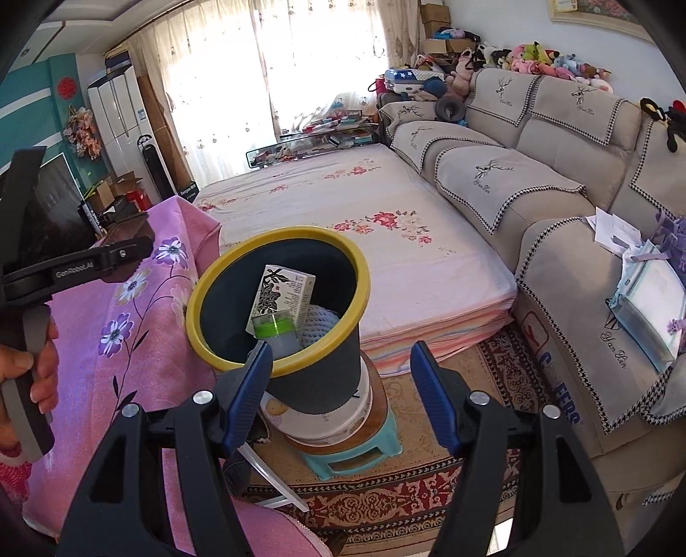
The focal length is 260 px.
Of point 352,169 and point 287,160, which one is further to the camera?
point 287,160

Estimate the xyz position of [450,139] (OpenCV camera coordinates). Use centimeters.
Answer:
(63.4, -81.0, 125.9)

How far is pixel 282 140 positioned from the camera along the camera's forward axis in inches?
92.33

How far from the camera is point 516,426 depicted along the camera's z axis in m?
0.060

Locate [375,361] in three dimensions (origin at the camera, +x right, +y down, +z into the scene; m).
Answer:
(0.117, 0.268, 0.833)

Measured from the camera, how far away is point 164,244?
1.105 feet

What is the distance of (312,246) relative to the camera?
379 millimetres

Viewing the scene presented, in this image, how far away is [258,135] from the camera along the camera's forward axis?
7.776 ft

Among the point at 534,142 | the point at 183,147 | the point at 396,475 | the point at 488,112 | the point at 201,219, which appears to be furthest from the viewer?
the point at 183,147

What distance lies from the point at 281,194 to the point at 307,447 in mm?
1556

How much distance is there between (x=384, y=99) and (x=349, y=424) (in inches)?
92.36

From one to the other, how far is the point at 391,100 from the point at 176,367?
2.345 metres

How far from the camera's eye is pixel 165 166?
2037 millimetres

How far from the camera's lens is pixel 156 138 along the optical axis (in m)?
1.847

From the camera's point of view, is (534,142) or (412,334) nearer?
(412,334)

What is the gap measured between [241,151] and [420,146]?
76.24 inches

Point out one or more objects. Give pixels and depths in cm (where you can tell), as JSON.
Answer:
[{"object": "green band", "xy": [275, 329]}, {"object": "printed carton", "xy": [281, 296], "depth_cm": 37.4}, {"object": "bin", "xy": [318, 377], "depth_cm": 30.7}, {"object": "small green stool", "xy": [351, 459]}]

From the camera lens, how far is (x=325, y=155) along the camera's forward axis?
216.7 centimetres
